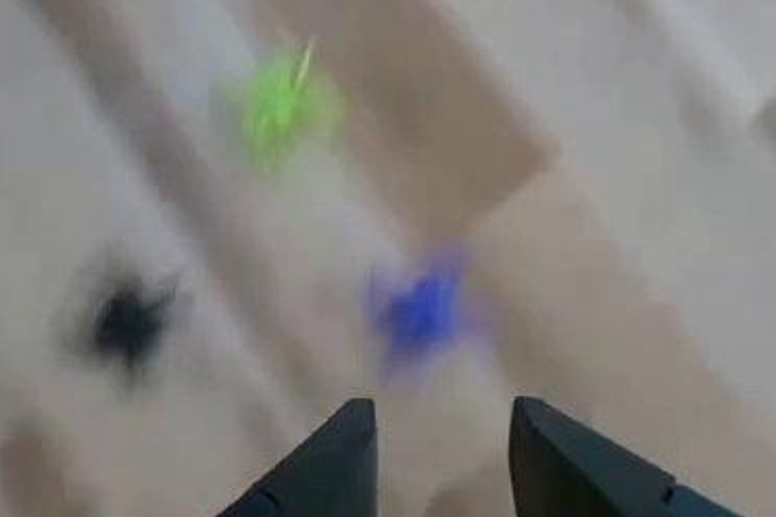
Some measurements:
### Which side of the yellow-green spider located at column 288, row 99 would I tap, left or right as seen in the image, to move it closer to the purple spider located at column 424, row 319?
left

### Which side of the purple spider located at column 424, row 319 is the midpoint between the yellow-green spider located at column 288, row 99 and the purple spider located at column 424, row 319, left or right?
left

### If the image is covered over from the bottom upward, is the yellow-green spider located at column 288, row 99 hidden before the purple spider located at column 424, row 319?
no

